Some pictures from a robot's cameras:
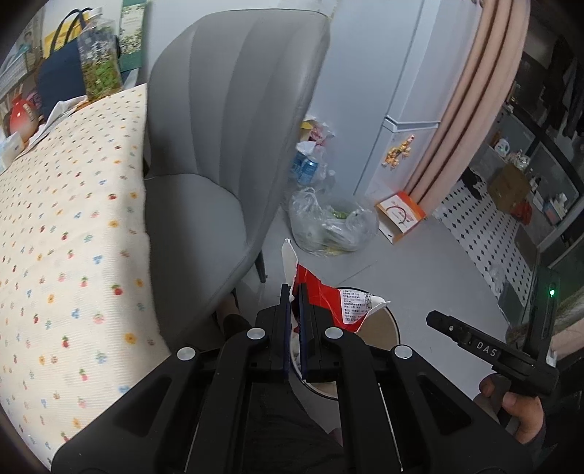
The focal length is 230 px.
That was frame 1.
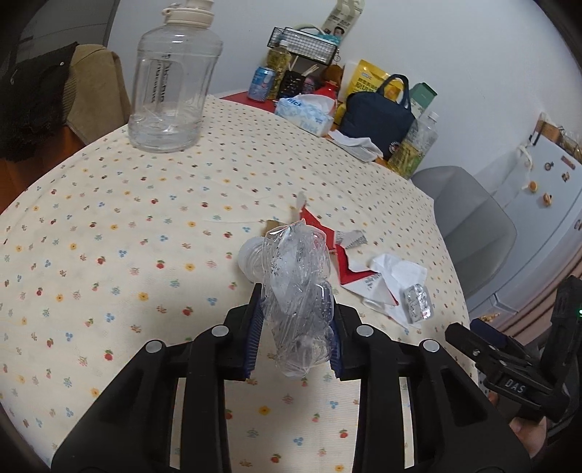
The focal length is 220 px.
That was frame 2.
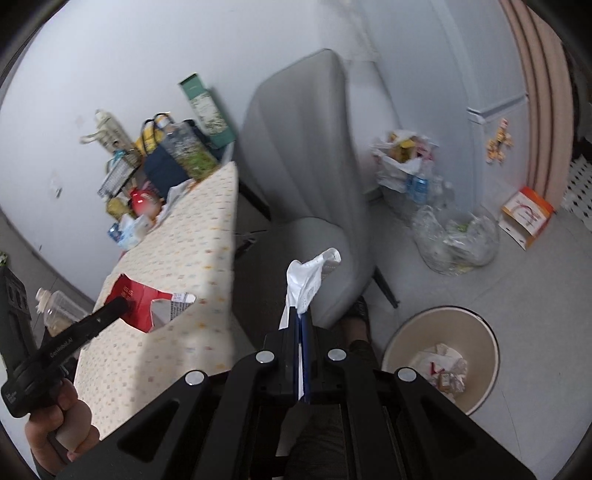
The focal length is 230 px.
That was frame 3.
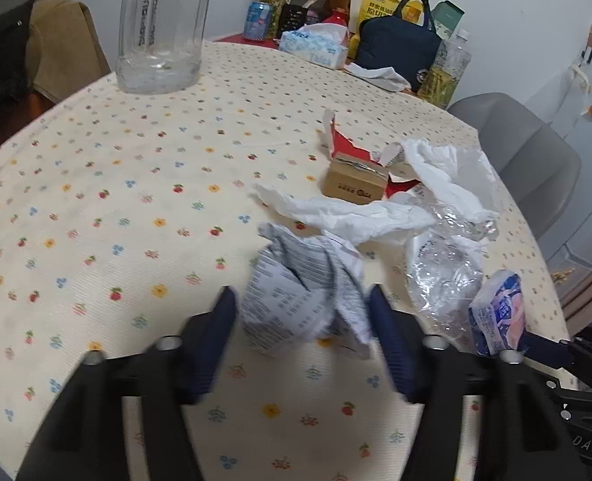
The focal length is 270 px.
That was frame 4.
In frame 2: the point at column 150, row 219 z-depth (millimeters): 186
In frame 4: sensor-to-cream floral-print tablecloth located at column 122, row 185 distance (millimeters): 166
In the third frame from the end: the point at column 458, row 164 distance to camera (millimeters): 890
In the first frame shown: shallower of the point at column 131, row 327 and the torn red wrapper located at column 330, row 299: point at column 131, row 327
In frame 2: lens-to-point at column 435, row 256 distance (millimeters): 353
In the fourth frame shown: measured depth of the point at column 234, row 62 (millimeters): 401
